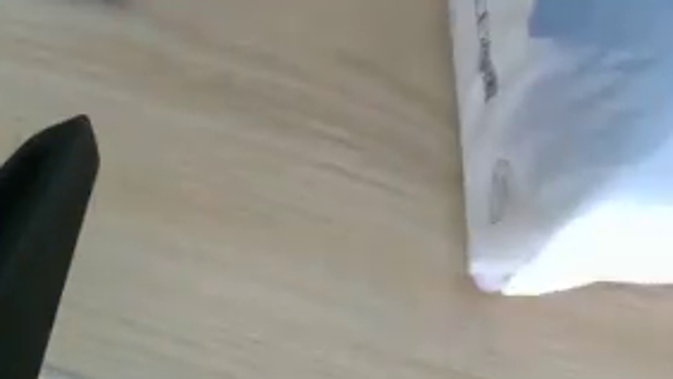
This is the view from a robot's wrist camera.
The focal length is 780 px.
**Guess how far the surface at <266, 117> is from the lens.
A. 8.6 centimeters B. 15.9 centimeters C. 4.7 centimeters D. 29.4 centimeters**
D.

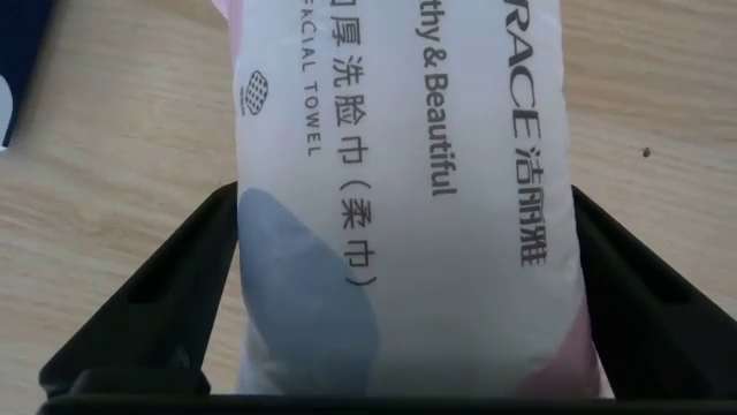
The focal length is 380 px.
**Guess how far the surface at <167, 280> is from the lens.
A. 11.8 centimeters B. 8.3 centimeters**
B.

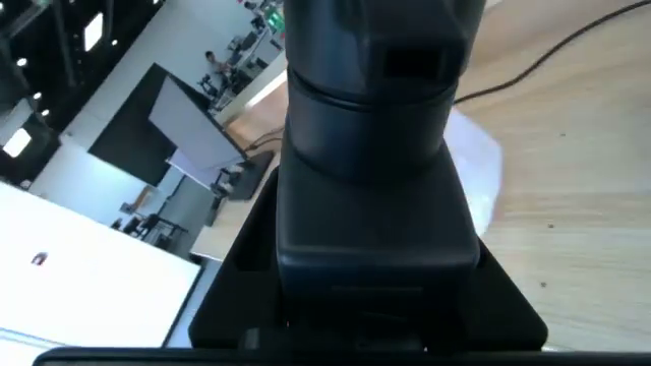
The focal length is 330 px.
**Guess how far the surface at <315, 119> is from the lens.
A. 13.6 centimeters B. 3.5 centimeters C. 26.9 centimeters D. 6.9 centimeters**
D.

